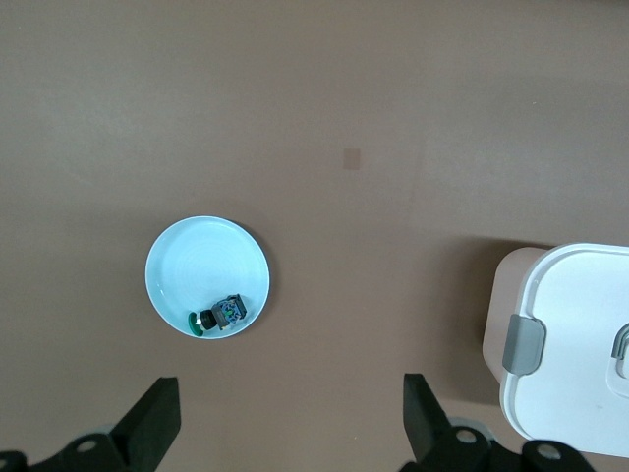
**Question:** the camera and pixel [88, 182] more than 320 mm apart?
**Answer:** Yep

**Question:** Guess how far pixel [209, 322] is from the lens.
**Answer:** 557 mm

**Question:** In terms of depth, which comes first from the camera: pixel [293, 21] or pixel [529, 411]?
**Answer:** Pixel [529, 411]

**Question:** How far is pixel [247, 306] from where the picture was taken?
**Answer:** 574 mm

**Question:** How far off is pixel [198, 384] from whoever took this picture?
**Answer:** 601 mm

